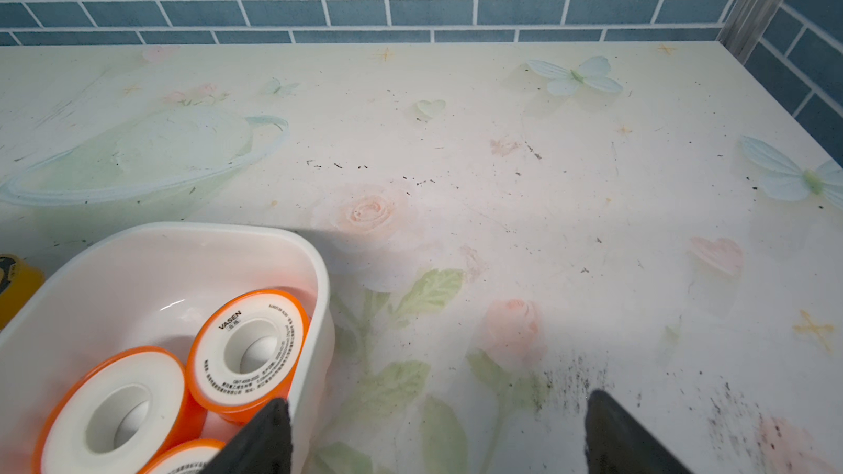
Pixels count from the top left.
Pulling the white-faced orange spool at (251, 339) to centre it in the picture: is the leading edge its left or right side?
right

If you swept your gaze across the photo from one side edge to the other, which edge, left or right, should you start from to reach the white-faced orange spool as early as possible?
left

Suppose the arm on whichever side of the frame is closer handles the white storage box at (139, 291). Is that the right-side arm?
no

